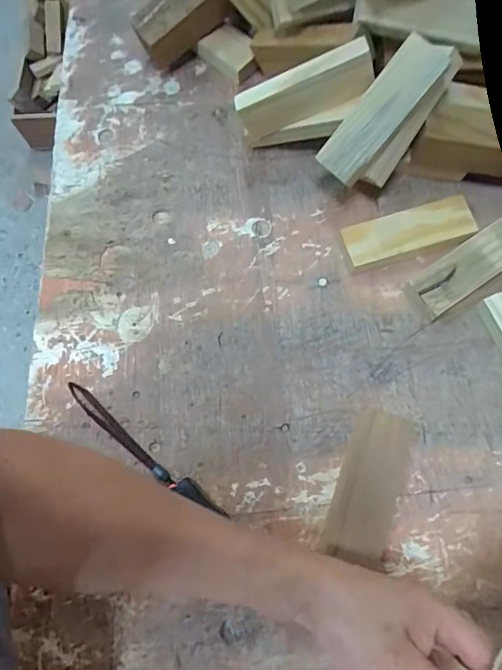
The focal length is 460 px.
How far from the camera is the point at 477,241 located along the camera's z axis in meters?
0.443

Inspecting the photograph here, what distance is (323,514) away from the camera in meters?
0.397

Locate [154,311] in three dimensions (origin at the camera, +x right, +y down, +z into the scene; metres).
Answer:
(-0.093, -0.023, 0.450)

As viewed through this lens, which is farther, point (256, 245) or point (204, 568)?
point (256, 245)

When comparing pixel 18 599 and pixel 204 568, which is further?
pixel 18 599

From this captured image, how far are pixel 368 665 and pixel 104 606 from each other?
0.729 ft

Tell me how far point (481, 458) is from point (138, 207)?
1.329ft

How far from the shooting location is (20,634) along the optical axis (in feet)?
1.240

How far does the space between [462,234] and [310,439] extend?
0.801 feet

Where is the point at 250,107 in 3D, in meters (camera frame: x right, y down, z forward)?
(0.000, -0.217, 0.443)

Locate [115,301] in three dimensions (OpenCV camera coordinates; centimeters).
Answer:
(-13.2, -3.3, 45.4)

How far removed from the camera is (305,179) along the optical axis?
1.602 ft

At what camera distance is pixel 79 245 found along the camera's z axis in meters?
0.470

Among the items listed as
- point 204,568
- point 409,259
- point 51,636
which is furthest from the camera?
point 409,259

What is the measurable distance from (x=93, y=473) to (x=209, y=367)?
167 millimetres

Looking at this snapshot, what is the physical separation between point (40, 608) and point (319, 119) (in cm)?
50.4

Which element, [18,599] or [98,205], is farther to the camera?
[98,205]

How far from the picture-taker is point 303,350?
437mm

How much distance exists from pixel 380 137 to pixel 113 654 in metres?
0.490

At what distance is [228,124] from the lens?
51.2 cm

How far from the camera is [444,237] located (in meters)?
0.447

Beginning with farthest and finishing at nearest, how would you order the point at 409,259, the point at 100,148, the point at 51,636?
the point at 100,148 → the point at 409,259 → the point at 51,636

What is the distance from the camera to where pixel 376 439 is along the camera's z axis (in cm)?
37.5
